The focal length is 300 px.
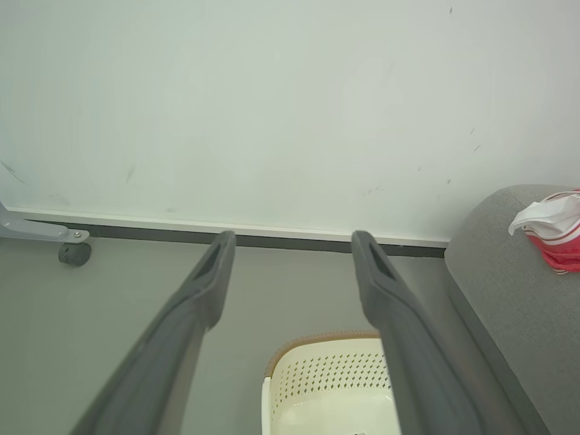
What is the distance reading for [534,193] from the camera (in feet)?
1.787

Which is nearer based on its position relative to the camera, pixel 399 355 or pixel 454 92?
pixel 399 355

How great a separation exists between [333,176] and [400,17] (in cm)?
32.5

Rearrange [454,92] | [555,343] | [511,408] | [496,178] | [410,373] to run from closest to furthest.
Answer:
[410,373] → [555,343] → [511,408] → [454,92] → [496,178]

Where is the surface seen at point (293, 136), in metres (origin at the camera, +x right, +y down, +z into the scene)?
(0.010, -0.175, 0.633)

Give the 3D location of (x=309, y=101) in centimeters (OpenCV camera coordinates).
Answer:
(4.1, -23.5, 59.5)

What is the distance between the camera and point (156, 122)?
0.599m

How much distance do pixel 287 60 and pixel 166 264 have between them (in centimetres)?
52.4

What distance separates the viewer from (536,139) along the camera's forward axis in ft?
2.179

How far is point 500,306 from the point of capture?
1.691ft

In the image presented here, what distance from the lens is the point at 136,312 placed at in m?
0.590

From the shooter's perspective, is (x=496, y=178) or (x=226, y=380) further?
(x=496, y=178)

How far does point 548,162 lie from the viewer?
699 millimetres

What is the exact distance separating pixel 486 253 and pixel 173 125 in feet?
2.243

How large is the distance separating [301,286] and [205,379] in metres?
0.299

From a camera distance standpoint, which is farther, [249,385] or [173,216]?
[173,216]

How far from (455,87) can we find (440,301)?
497mm

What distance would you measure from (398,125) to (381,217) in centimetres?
23.8

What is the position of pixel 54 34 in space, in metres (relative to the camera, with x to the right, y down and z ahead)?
(-0.416, -0.325, 0.503)

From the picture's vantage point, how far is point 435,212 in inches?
30.11

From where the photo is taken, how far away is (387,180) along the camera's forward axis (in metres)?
0.706

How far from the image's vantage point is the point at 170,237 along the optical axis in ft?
2.462

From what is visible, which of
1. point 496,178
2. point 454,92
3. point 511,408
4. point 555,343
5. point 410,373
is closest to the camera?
point 410,373
